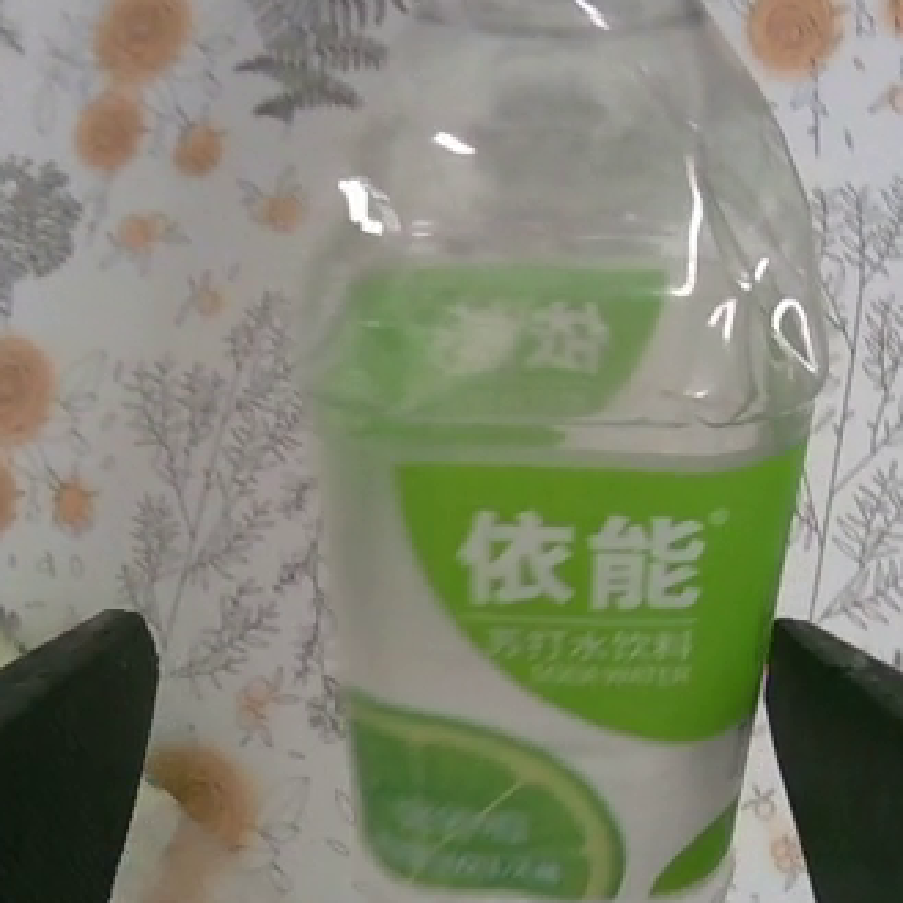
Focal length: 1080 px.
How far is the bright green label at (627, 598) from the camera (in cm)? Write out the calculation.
Real size ~ 4.0 cm
Endpoints: (446, 606), (775, 593)
Size in the image = sqrt((775 - 446)**2 + (606 - 593)**2) = 329 px
Depth = focal length * real size / size in the image = 1080 * 4.0 / 329 = 13.1 cm
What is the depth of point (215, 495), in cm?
38.5
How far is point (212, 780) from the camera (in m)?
0.38
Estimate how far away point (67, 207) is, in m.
0.41
